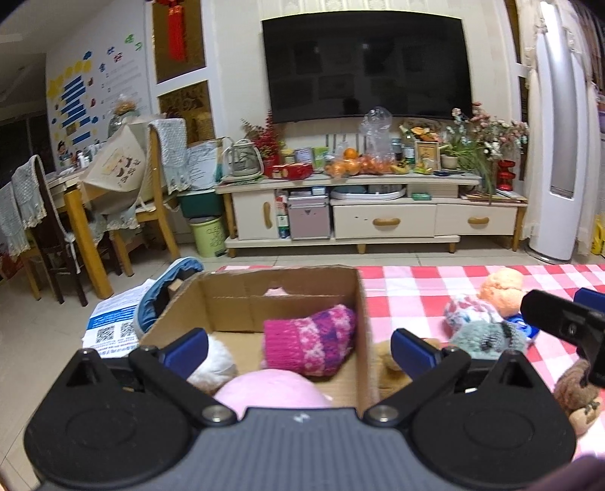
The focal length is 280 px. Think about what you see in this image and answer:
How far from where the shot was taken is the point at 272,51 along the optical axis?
45.37 inches

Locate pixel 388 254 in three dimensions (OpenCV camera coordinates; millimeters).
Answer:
(422, -33, 1325)

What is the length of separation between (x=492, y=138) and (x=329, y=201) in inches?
37.30

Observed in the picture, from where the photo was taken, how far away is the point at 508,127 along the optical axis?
105.6cm

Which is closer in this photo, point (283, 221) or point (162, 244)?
point (283, 221)

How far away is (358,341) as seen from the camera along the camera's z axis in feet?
0.887

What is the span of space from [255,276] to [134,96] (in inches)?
71.87

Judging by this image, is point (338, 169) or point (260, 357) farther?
point (338, 169)

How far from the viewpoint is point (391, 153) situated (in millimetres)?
1187

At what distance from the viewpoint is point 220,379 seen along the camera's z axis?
0.819 feet

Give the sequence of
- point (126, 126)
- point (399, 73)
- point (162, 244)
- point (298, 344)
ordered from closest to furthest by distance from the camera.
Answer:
point (298, 344), point (126, 126), point (399, 73), point (162, 244)

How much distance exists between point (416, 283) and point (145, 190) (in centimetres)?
128.6

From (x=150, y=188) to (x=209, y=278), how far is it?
45.76 inches

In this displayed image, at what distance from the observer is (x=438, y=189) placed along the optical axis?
3.947 ft

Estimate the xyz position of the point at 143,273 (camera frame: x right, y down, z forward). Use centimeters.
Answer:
(-88.4, 6.7, 140.5)

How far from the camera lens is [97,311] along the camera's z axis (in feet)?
1.823

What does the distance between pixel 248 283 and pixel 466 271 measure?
36.4 centimetres

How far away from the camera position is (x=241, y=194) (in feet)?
4.291

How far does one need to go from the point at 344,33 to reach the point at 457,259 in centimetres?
126.5

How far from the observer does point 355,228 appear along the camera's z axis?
1286mm

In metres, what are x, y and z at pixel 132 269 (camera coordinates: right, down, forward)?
(-1.001, 0.047, 1.469)

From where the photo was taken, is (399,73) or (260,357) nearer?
(260,357)

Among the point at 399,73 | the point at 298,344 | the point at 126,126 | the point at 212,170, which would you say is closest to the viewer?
the point at 298,344
